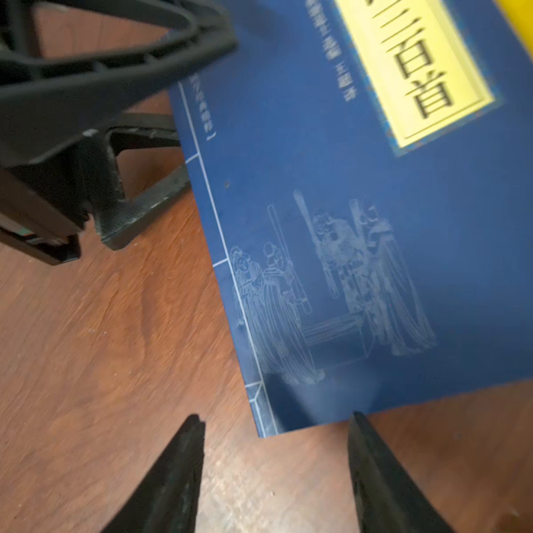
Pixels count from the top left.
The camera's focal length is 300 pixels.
the navy book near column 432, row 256 relative to gripper: 4.7 cm to the right, 4.7 cm up, 2.5 cm forward
